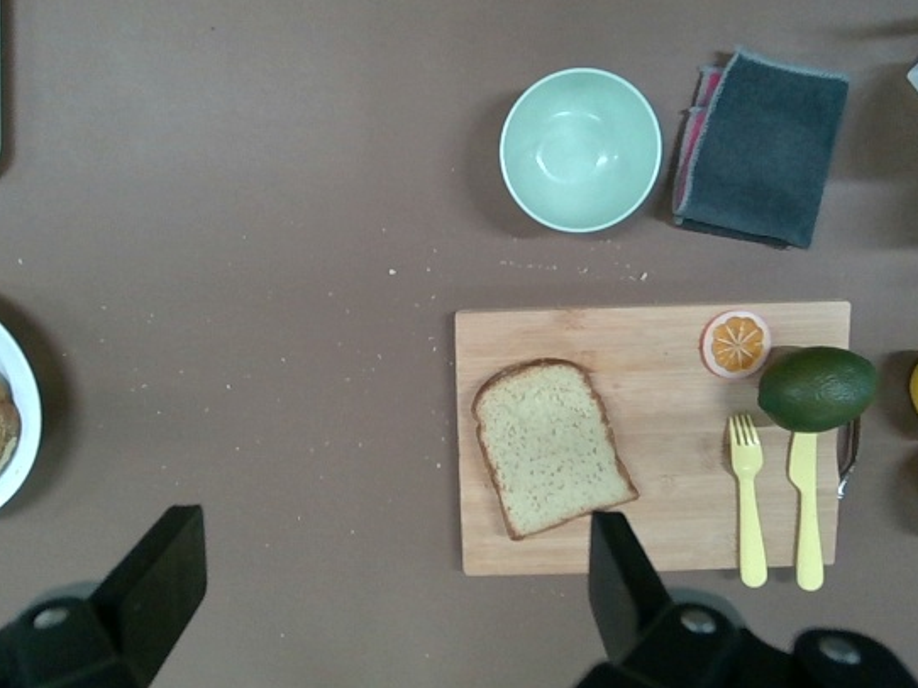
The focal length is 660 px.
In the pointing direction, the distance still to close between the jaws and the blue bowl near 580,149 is 0.377 meters.
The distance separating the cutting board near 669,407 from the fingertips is 0.438 meters.
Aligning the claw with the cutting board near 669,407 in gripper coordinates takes 0.203 meters right and 0.086 meters down.
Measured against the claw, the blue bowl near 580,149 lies right.
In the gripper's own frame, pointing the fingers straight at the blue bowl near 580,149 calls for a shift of 0.121 meters right and 0.127 meters up.
